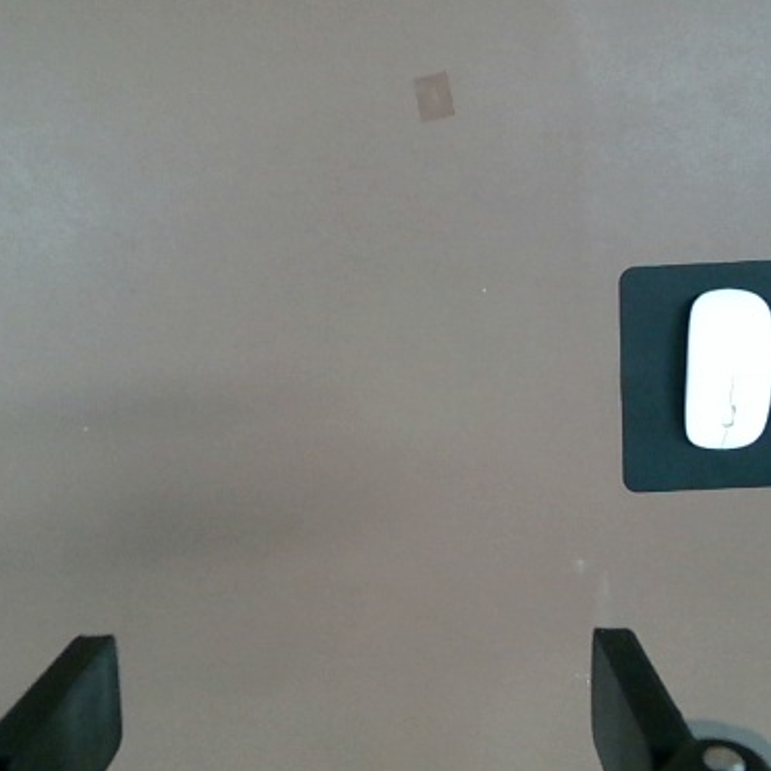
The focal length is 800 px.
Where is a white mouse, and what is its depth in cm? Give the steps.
Position in the image: (730, 325)
Opposite edges: (726, 450), (734, 291)
Size in the image = √((734 − 726)² + (450 − 291)²) = 159 px
True size ≈ 11.1 cm
Distance from the camera = focal length × true size / size in the image = 800 × 11.1 / 159 = 55.8 cm
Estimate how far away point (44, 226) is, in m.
0.57
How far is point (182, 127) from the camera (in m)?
0.55
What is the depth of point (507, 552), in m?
0.59
